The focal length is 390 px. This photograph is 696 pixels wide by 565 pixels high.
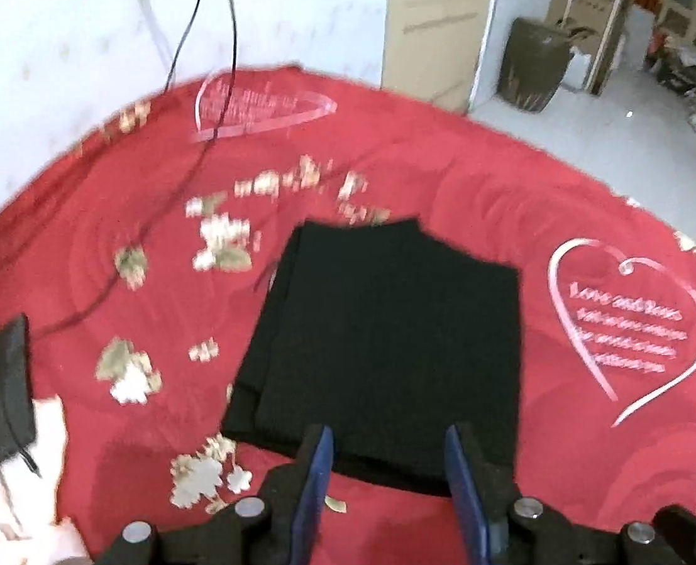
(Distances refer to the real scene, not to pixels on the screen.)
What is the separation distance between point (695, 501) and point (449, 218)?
375 mm

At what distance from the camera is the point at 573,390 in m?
0.27

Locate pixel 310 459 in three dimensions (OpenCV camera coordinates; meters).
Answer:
(-0.011, 0.046, 0.094)

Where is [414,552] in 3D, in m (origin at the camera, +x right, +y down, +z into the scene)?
(0.041, 0.176, 0.206)

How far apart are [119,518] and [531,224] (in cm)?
47.1

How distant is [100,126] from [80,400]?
0.39m

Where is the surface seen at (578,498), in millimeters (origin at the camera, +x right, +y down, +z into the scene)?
(171, 158, 218)

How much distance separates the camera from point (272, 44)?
2.082 ft

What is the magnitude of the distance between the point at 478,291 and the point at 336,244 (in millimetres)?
127

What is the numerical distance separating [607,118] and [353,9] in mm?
2051

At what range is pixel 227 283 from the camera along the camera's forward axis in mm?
337

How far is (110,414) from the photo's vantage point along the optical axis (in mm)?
262

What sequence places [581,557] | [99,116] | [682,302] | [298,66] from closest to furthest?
[581,557] → [682,302] → [99,116] → [298,66]

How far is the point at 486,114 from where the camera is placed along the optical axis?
1.73 meters

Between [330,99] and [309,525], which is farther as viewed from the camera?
[330,99]

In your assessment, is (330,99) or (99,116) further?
(330,99)

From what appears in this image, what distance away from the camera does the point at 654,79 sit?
295.4 centimetres

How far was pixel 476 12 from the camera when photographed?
1.23 m

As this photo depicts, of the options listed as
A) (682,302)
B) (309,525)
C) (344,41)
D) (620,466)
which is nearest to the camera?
(309,525)

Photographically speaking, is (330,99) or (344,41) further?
(344,41)

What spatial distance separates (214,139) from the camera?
0.47 m

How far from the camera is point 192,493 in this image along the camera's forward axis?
229mm

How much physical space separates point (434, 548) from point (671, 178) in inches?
93.46
